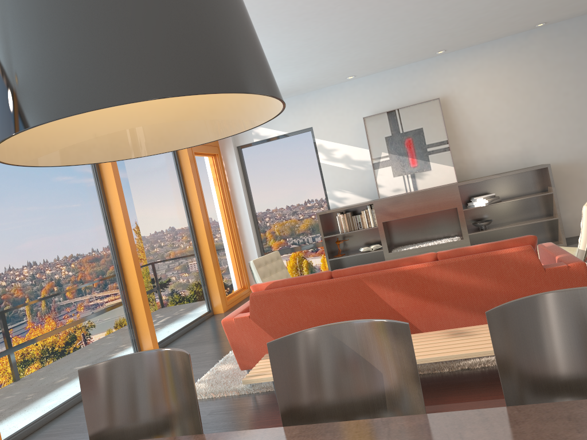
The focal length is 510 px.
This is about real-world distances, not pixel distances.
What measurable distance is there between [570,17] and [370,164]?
11.6ft

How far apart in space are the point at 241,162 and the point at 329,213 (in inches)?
72.9

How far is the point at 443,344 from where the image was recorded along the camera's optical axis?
311 centimetres

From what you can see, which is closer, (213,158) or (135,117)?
(135,117)

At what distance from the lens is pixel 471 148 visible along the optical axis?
25.9ft

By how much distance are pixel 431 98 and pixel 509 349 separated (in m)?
7.01

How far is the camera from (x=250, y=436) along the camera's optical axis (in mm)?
1610

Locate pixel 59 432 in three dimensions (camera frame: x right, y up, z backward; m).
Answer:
(-1.88, -1.75, -4.08)

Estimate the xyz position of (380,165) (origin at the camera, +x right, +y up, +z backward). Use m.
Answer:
(1.38, 0.78, -8.01)

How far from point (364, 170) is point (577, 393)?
6.97 meters

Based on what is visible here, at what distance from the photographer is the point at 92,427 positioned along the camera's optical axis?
190 centimetres

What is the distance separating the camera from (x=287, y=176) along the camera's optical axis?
880 centimetres

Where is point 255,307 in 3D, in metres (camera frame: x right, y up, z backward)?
(-0.28, -0.70, -3.85)

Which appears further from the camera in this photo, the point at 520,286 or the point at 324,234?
the point at 324,234

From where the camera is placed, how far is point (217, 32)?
846mm

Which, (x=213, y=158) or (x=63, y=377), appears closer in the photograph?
(x=63, y=377)

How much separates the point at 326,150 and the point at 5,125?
783cm

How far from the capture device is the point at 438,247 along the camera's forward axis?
24.6ft

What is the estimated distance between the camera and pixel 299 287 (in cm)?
373

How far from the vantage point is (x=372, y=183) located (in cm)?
834

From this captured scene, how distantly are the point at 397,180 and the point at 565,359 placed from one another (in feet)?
21.3

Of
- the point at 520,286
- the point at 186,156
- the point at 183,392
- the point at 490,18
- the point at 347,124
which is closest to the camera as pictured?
the point at 183,392

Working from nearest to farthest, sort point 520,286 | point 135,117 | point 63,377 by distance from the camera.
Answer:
1. point 135,117
2. point 520,286
3. point 63,377
